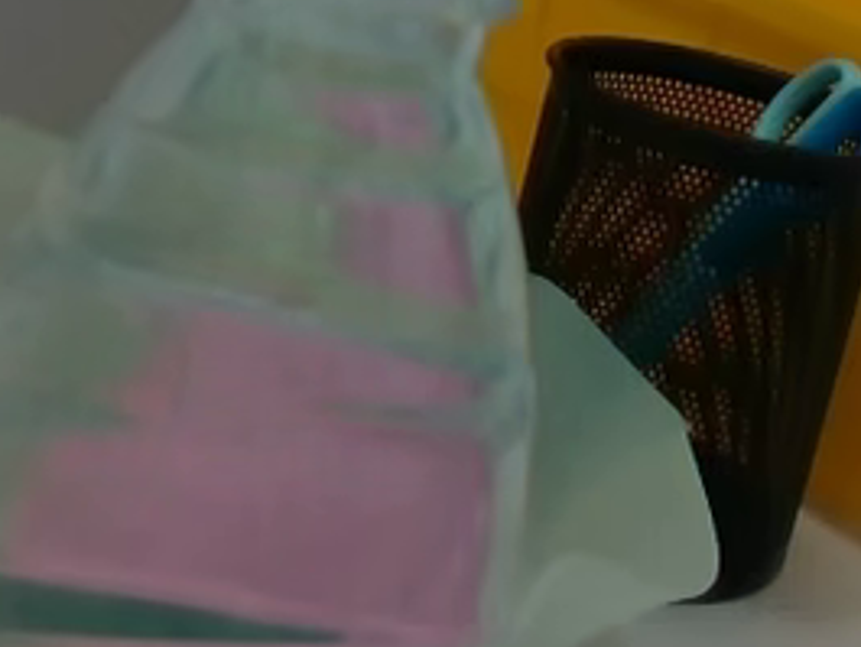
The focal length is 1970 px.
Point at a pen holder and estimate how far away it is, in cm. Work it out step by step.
Location: (709, 245)
Edge pixels: (547, 278), (837, 363)
Apparent size = sqrt((837 - 547)^2 + (363 - 278)^2) = 302 px
Actual size ≈ 6.7 cm
Depth = focal length * actual size / apparent size = 1970 * 6.7 / 302 = 43.7 cm
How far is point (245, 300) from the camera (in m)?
0.173
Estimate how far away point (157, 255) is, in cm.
17.3
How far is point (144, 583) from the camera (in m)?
0.171
